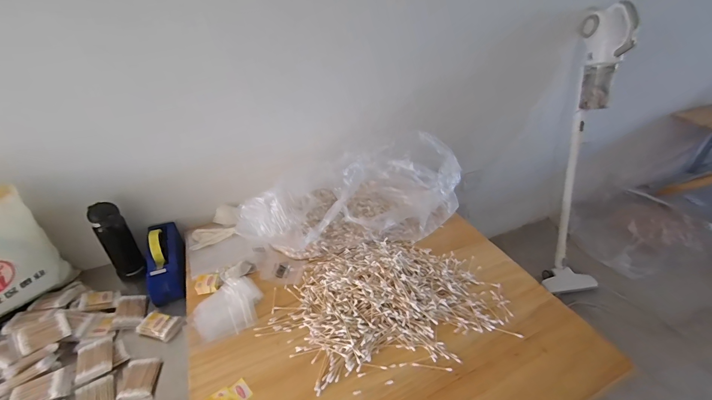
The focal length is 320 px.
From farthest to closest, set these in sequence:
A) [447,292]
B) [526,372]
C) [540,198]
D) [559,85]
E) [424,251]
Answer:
[540,198] > [559,85] > [424,251] > [447,292] > [526,372]

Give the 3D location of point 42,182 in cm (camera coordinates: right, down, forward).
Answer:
(-74.5, -4.2, 74.9)

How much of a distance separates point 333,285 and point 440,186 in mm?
365

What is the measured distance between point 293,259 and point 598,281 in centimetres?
131.9

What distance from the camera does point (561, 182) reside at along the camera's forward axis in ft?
4.169

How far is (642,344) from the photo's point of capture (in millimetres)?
1145

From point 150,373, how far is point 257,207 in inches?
14.86

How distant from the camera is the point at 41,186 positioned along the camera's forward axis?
2.461 feet

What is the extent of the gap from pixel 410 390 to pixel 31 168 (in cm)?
95.5

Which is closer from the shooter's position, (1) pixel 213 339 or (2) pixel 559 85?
(1) pixel 213 339

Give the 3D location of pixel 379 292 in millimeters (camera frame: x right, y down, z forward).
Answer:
(51, 199, 676)

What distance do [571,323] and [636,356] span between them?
78.9 cm

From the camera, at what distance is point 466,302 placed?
2.276ft

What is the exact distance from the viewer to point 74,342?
0.676 metres

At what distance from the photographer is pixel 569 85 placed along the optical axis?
1.096 meters

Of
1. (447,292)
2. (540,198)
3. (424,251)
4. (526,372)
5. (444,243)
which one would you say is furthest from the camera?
(540,198)

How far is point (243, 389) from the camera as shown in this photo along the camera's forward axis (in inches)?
22.03

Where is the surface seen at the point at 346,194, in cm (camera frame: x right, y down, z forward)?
(-2.2, -1.2, 70.7)

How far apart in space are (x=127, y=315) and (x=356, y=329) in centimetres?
52.0

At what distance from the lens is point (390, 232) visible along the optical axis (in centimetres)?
88.6

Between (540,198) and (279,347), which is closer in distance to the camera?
(279,347)

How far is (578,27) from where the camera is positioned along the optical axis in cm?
100.2

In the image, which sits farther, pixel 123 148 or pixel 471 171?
pixel 471 171
